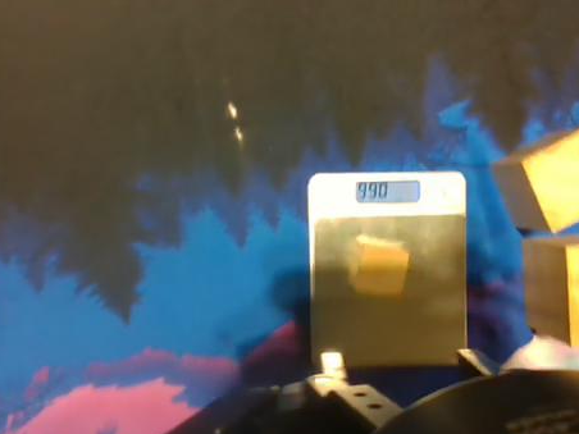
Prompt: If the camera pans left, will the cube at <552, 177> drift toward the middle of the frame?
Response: no

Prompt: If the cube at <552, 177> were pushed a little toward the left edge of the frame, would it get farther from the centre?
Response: no

